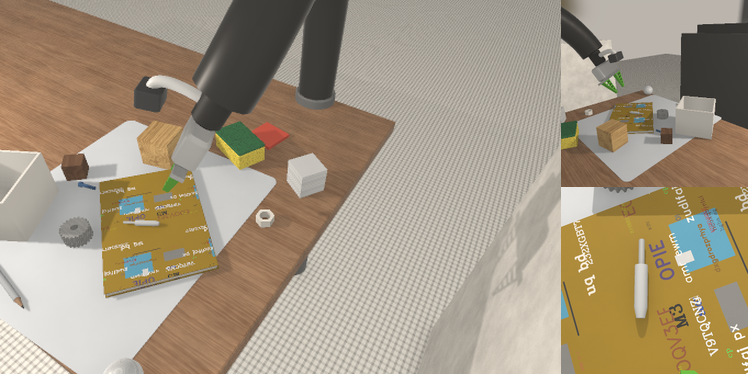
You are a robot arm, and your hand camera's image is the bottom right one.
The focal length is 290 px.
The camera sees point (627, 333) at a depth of 19.1 centimeters.
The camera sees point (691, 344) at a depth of 18.5 centimeters.
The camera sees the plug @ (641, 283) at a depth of 18.8 centimeters.
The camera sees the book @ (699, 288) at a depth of 19.2 centimeters.
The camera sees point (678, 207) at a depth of 20.4 centimeters.
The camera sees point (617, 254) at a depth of 20.3 centimeters.
